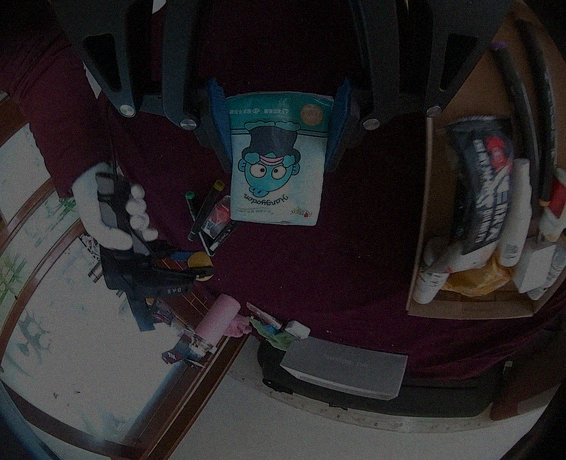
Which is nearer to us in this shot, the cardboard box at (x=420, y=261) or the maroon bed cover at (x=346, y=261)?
Of the cardboard box at (x=420, y=261) and the maroon bed cover at (x=346, y=261), nearest the camera position is the cardboard box.

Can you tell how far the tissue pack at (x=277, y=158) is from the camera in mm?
From where the picture was taken, the tissue pack at (x=277, y=158) is about 101 mm away.

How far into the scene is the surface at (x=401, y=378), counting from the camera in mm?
The scene depth at the surface at (x=401, y=378) is 310 mm.

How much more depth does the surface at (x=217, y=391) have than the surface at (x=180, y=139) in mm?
How much farther the surface at (x=217, y=391) is than the surface at (x=180, y=139) from the camera: 1180 mm.

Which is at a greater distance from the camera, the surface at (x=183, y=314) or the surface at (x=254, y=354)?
Comparing the surface at (x=183, y=314) with the surface at (x=254, y=354), the object at greater depth is the surface at (x=254, y=354).

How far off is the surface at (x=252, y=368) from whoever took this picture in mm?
Judging by eye, the surface at (x=252, y=368) is 1528 mm from the camera.

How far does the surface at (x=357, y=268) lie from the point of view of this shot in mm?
In this image, the depth of the surface at (x=357, y=268) is roughly 249 mm.

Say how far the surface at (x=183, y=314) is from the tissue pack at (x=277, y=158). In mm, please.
The distance of the surface at (x=183, y=314) from the tissue pack at (x=277, y=158) is about 1229 mm.

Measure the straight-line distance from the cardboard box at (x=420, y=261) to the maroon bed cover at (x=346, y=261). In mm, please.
distance from the cardboard box at (x=420, y=261) to the maroon bed cover at (x=346, y=261) is roughly 98 mm

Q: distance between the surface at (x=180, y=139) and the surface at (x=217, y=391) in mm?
The real-world distance between the surface at (x=180, y=139) and the surface at (x=217, y=391) is approximately 2041 mm.

